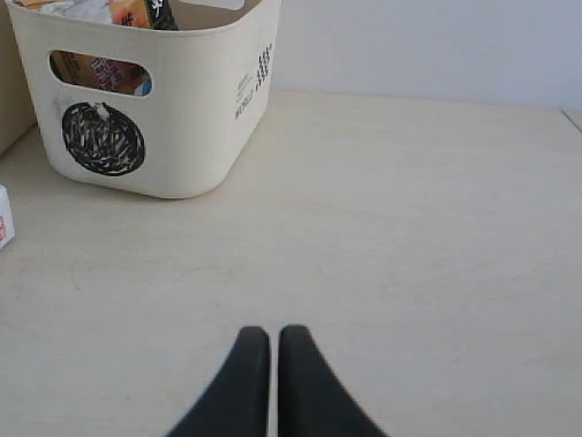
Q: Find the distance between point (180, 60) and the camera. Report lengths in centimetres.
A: It's 38.0 centimetres away.
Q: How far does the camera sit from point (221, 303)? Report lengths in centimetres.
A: Close to 37.3 centimetres.
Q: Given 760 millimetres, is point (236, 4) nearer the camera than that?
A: Yes.
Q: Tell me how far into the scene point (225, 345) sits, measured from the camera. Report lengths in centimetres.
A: It's about 34.5 centimetres away.
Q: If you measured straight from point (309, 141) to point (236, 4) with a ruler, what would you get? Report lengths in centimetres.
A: ~16.5 centimetres
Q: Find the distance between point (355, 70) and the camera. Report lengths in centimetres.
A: It's about 65.0 centimetres away.
